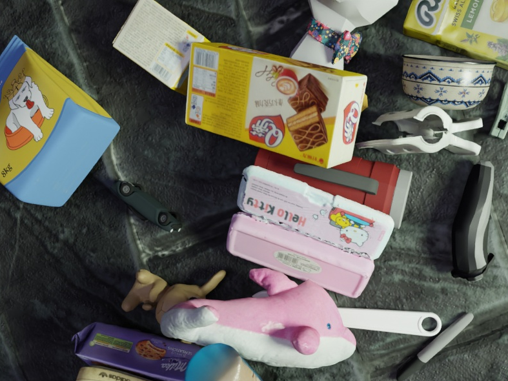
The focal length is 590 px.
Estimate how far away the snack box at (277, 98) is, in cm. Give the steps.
Opposite edges: (187, 84), (359, 123)
True span ~ 22.2 cm
Span in pixels = sqrt((359 - 187)**2 + (123 - 84)**2) = 176 px
Distance from the camera = focal length * true span / span in pixels = 590 * 22.2 / 176 = 74.4 cm
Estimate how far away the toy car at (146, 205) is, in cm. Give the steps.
Opposite edges: (114, 180), (179, 231)
True span ~ 11.7 cm
Span in pixels = sqrt((179 - 114)**2 + (231 - 180)**2) = 83 px
Distance from the camera = focal length * true span / span in pixels = 590 * 11.7 / 83 = 83.2 cm
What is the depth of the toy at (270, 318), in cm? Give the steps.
Opposite edges: (178, 303), (354, 352)
True span ~ 23.4 cm
Span in pixels = sqrt((354 - 178)**2 + (352 - 303)**2) = 183 px
Distance from the camera = focal length * true span / span in pixels = 590 * 23.4 / 183 = 75.4 cm
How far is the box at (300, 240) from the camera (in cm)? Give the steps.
Opposite edges: (237, 197), (383, 251)
True span ~ 20.2 cm
Span in pixels = sqrt((383 - 237)**2 + (251 - 197)**2) = 156 px
Distance from the camera = focal length * true span / span in pixels = 590 * 20.2 / 156 = 76.4 cm
